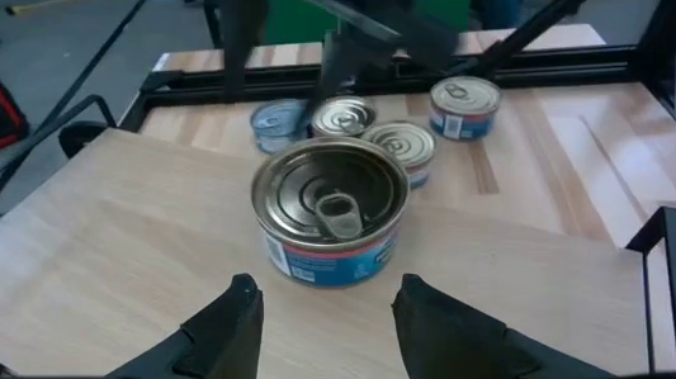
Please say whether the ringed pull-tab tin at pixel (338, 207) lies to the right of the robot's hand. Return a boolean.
true
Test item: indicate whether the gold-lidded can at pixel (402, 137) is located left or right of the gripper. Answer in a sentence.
Aligning the TCP with the gold-lidded can at pixel (402, 137) requires a shift to the right.
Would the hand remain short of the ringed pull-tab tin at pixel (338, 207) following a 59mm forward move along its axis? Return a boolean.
true
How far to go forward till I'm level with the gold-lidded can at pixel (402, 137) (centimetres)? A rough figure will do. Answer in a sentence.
The remaining forward travel before the fingers are even with the gold-lidded can at pixel (402, 137) is 40cm.
